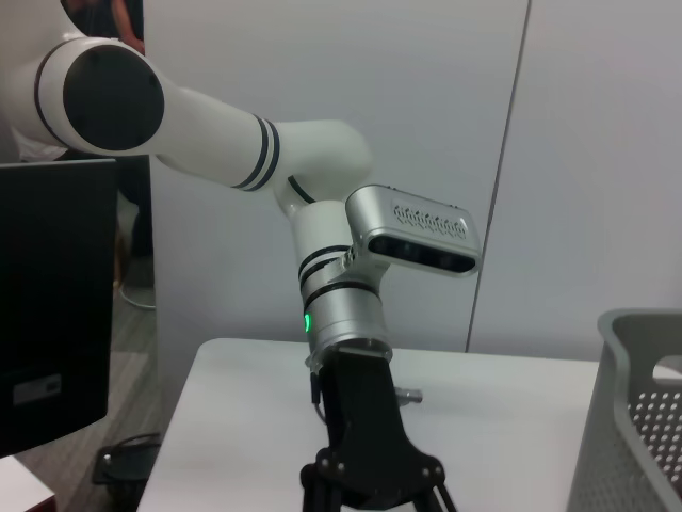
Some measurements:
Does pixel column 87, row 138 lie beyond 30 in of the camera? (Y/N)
N.
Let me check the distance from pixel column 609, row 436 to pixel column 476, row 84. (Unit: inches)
Approx. 15.2 in.
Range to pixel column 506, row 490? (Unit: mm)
Approx. 571 mm.
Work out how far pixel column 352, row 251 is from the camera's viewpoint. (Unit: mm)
Approx. 418 mm.
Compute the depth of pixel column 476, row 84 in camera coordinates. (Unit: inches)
Approx. 26.7 in.
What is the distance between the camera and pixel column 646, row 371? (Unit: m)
Approx. 0.508 m.
